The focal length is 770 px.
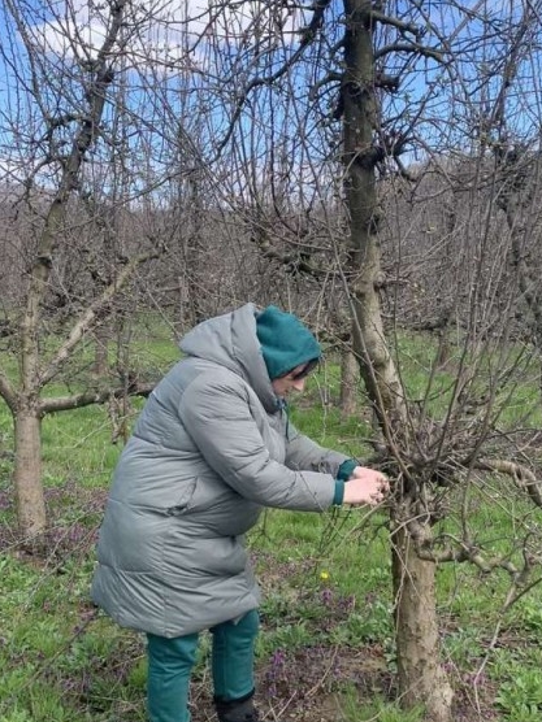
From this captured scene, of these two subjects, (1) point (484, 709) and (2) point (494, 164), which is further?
(1) point (484, 709)

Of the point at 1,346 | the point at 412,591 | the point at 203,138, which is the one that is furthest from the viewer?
the point at 1,346

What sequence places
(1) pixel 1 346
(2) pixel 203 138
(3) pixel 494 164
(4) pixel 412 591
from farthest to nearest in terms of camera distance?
1. (1) pixel 1 346
2. (2) pixel 203 138
3. (4) pixel 412 591
4. (3) pixel 494 164

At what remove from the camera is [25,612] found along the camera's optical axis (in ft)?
14.8

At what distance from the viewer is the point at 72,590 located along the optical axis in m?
4.98

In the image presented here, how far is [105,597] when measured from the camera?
117 inches

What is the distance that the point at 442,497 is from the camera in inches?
116

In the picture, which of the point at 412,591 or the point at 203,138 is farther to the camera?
the point at 203,138

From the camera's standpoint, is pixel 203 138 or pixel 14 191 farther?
pixel 14 191

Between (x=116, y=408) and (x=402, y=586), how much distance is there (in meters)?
2.83

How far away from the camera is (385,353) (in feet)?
10.6

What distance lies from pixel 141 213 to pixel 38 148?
896 millimetres

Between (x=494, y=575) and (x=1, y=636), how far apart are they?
9.78ft

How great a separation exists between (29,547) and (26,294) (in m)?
1.89

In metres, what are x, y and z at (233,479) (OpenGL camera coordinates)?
(-0.13, -0.43, -2.74)

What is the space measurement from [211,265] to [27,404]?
2.41 metres

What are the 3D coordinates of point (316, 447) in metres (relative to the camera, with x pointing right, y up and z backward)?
(0.19, -0.35, -3.10)

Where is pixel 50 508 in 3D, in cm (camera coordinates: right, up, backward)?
(-190, -128, -677)

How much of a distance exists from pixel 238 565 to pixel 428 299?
4.71 ft

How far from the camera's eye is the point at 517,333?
282cm

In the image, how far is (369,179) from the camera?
322 centimetres

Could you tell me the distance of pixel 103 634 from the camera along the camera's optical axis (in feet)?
14.2

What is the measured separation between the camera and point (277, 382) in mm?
2884
